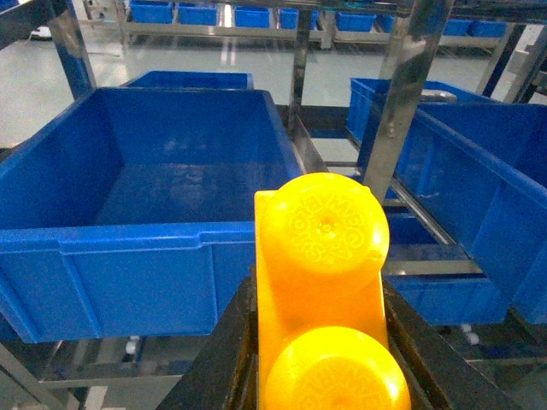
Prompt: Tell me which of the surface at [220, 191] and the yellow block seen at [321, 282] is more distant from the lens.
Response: surface at [220, 191]

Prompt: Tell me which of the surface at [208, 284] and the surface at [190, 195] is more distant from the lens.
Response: surface at [190, 195]

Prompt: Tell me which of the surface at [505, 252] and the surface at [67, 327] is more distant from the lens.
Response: surface at [505, 252]

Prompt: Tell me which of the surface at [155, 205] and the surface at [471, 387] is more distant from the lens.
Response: surface at [155, 205]

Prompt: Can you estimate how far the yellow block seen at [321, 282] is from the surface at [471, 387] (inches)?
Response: 1.2

